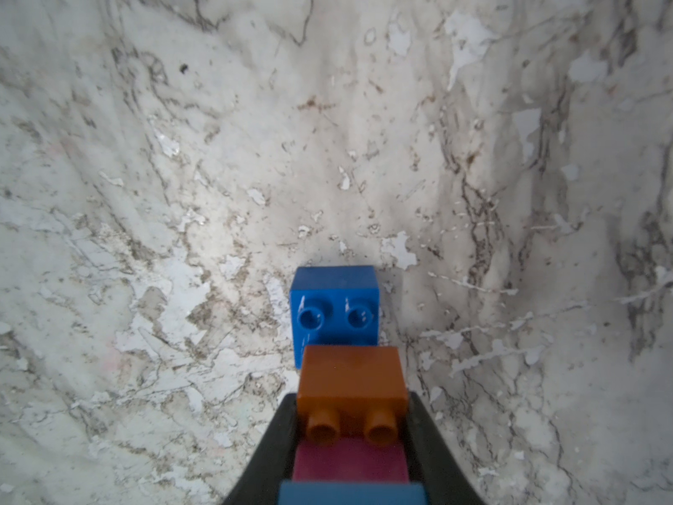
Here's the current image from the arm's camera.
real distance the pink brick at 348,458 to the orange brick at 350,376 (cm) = 1.8
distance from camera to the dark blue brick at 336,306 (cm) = 9.7
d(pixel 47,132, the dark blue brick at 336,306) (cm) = 11.3
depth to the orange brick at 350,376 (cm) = 8.1
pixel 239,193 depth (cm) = 10.5
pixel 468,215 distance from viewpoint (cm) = 10.7
